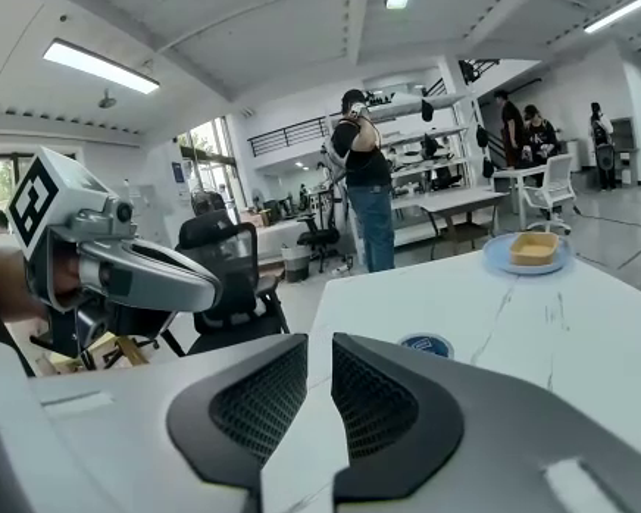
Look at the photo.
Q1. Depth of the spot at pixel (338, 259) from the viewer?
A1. Approx. 3.21 m.

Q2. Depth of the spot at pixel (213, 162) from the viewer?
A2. Approx. 4.65 m.

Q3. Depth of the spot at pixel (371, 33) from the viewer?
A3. Approx. 1.93 m.

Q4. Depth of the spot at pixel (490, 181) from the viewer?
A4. Approx. 2.37 m.

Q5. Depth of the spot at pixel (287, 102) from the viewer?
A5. Approx. 4.01 m.

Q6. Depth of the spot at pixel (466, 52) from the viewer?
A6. Approx. 2.12 m.

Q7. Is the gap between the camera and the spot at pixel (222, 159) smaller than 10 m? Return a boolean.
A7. True

